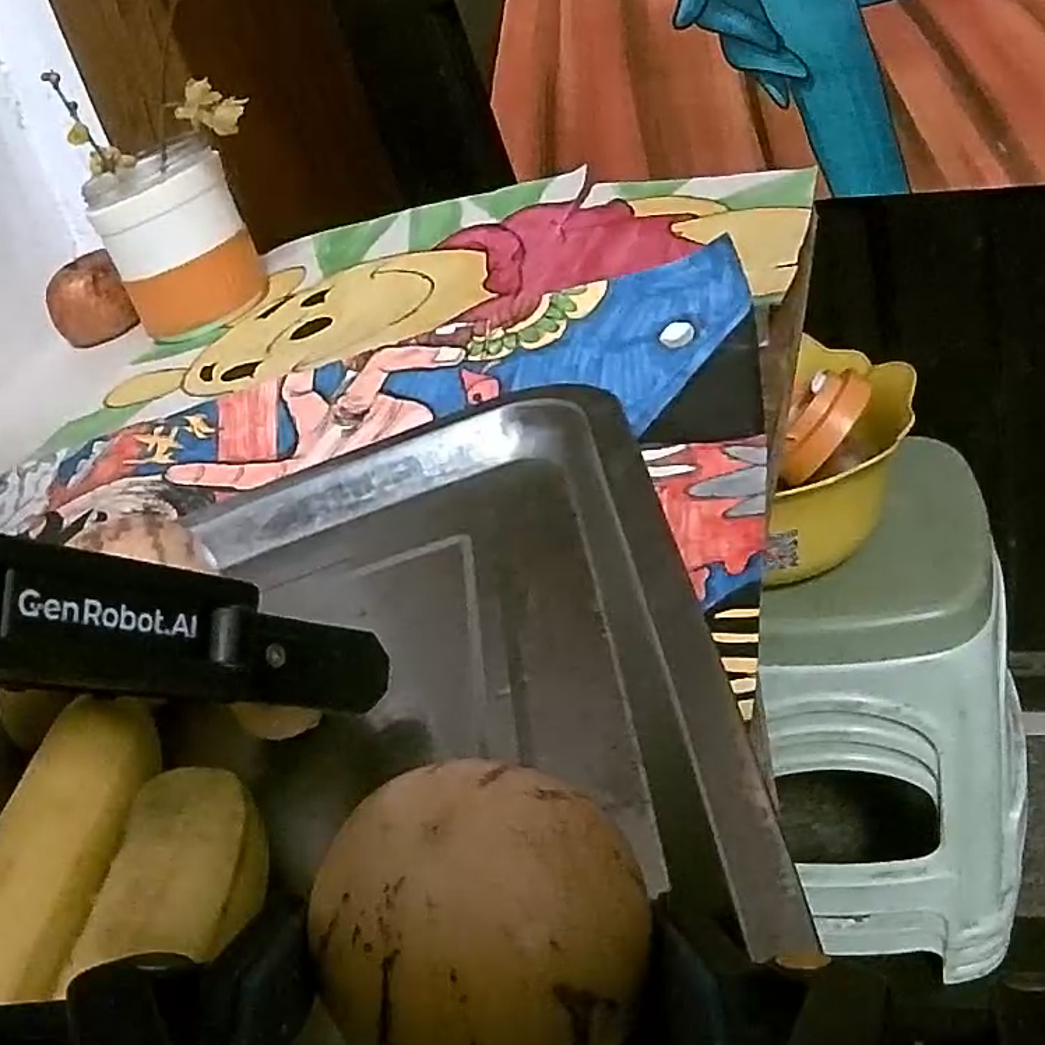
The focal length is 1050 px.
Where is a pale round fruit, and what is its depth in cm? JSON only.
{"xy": [479, 924], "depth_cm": 11.9}
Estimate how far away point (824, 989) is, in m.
0.089
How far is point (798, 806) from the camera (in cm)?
78.3
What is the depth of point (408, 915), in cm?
12.1
